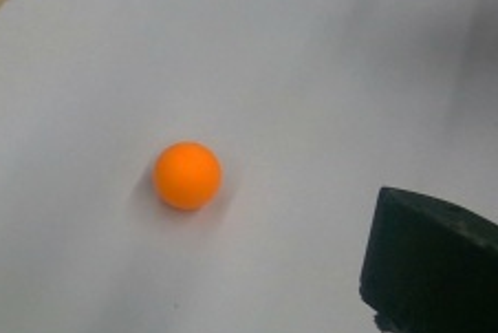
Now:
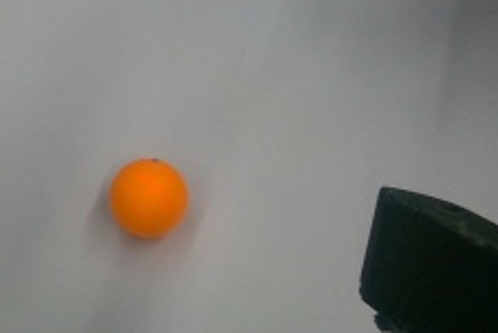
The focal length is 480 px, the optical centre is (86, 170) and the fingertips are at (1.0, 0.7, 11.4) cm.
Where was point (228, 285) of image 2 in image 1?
[250, 260]
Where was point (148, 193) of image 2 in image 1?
[187, 171]
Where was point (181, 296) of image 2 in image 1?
[208, 265]
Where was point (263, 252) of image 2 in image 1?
[283, 234]
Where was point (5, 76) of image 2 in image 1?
[68, 76]
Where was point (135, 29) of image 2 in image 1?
[185, 42]
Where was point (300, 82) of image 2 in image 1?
[325, 93]
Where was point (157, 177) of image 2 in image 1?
[196, 157]
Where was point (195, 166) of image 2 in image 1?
[228, 153]
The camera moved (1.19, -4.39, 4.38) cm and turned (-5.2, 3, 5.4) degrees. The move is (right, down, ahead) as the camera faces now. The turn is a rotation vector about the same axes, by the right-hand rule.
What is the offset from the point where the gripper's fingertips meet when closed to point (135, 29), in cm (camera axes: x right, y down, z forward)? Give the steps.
Match in image 1: (185, 42)
Lens distortion: small
Corrected for the turn = (185, 42) rotated by (5.2, -3, -5.4) degrees = (147, -12)
Shift in y = -12 - 29 = -41 px
Pixels from centre = -12 - 170 = -182 px
Depth = (focal length * move down - pixels from centre * move ahead) / shift = (480 * (-4.39) - (-182) * 4.38) / (-41) = (-2107.2 - (-797.16)) / (-41) = -1310.04 / (-41) = 32.0 cm
Right of the camera = (x - centre x) * depth / focal length = (135 - 86) * 32.0 / 480 = 3.3 cm
Down from the camera = (y - centre y) * depth / focal length = (29 - 170) * 32.0 / 480 = -9.4 cm
Offset = (right, down, depth) - fingertips = (3.3, -9.4, 32.0) - (1.0, 0.7, 11.4) = (2.3, -10.1, 20.6) cm
If I closed now, would that point be between the fingertips? no
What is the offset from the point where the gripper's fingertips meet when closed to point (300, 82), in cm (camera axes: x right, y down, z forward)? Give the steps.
Match in image 1: (325, 93)
Lens distortion: small
Corrected for the turn = (325, 93) rotated by (5.2, -3, -5.4) degrees = (289, 29)
Shift in y = 29 - 82 = -53 px
Pixels from centre = 29 - 170 = -141 px
Depth = (focal length * move down - pixels from centre * move ahead) / shift = (480 * (-4.39) - (-141) * 4.38) / (-53) = (-2107.2 - (-617.58)) / (-53) = -1489.62 / (-53) = 28.1 cm
Right of the camera = (x - centre x) * depth / focal length = (300 - 86) * 28.1 / 480 = 12.5 cm
Down from the camera = (y - centre y) * depth / focal length = (82 - 170) * 28.1 / 480 = -5.2 cm
Offset = (right, down, depth) - fingertips = (12.5, -5.2, 28.1) - (1.0, 0.7, 11.4) = (11.5, -5.9, 16.7) cm
If I closed now, would that point be between the fingertips? no
